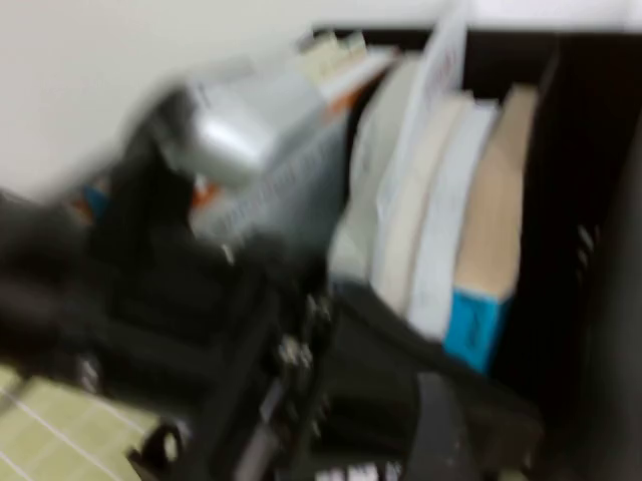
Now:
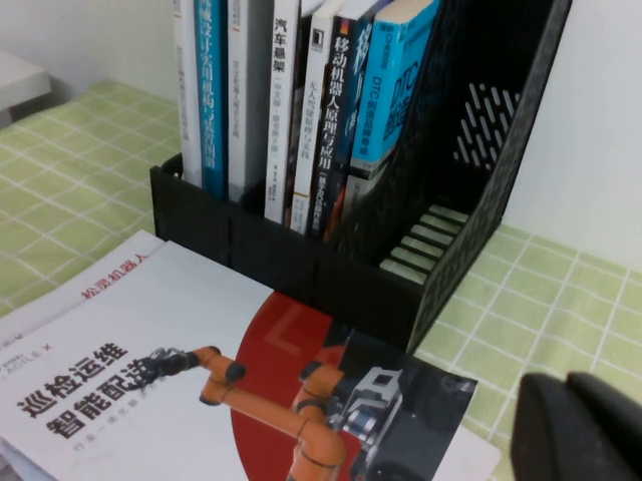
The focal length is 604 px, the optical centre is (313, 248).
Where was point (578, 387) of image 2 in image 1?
on the gripper
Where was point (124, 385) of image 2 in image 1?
out of view
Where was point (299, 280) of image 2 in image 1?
out of view
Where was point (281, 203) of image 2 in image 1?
out of view
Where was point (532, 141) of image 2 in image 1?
out of view
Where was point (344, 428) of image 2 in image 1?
out of view
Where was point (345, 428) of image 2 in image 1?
out of view
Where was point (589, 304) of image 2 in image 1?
out of view
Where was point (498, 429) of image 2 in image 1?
out of view
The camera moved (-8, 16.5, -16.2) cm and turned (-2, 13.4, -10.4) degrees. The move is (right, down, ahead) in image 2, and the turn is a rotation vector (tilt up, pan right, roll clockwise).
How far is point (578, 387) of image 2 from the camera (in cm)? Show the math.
Same point in image 1: it moves with the camera, so can't triangulate
Estimated depth ≈ 10.5 cm
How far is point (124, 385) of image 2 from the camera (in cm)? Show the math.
Same point in image 1: out of view, so can't triangulate
Estimated depth ≈ 40.7 cm
